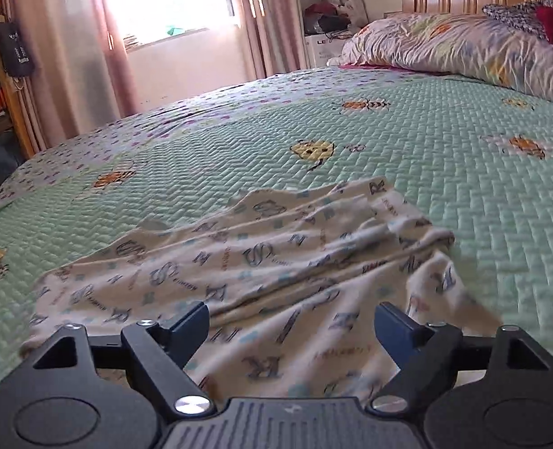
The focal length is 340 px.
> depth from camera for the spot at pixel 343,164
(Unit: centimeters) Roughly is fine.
about 45 centimeters
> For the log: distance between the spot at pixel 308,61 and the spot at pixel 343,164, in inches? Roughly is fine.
about 83 inches
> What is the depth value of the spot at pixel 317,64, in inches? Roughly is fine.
about 86 inches
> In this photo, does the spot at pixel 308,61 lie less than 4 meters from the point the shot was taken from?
yes
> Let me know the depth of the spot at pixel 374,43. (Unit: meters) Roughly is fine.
about 1.31 meters
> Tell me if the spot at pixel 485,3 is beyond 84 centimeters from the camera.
yes
